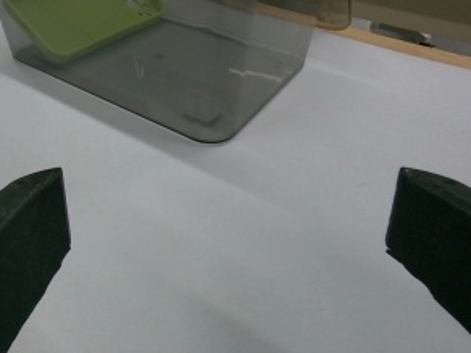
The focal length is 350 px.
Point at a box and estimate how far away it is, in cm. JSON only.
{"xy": [178, 41], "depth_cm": 19.1}
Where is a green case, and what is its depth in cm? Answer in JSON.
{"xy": [79, 8], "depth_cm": 22.1}
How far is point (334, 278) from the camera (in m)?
0.162
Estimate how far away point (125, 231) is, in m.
0.177
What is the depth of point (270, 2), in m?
0.191
